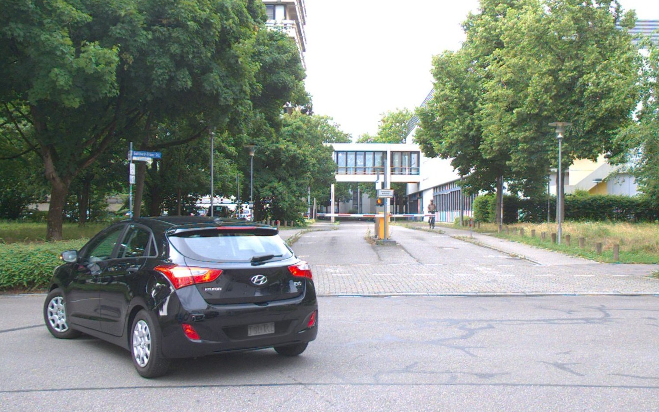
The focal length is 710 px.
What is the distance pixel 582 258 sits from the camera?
68.7 ft

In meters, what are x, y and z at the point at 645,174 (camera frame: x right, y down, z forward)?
(10.52, -1.00, 23.31)

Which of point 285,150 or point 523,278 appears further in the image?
point 285,150

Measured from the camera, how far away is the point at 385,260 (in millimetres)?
20799

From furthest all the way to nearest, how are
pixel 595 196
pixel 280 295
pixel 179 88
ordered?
pixel 595 196, pixel 179 88, pixel 280 295

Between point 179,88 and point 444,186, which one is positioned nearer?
point 179,88

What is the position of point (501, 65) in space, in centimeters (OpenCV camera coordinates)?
(999, -779, 4089)

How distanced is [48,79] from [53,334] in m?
10.4

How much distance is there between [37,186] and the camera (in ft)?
136

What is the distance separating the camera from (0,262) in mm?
14398

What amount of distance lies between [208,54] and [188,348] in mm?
14870

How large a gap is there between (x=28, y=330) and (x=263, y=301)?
4.94m

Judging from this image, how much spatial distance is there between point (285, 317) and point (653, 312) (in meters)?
7.10

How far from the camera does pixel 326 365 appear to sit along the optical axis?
6779 mm

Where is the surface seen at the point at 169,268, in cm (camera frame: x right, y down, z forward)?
(-146, 54, 651)

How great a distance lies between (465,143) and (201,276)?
111ft

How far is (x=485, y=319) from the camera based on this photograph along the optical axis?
34.0 ft

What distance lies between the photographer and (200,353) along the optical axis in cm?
630

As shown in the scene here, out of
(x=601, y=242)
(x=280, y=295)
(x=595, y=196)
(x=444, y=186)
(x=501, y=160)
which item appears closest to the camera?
(x=280, y=295)

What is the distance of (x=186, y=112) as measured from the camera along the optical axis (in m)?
25.9

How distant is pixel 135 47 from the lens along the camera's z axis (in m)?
18.8

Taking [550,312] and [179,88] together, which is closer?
[550,312]

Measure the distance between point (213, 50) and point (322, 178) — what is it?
115 feet
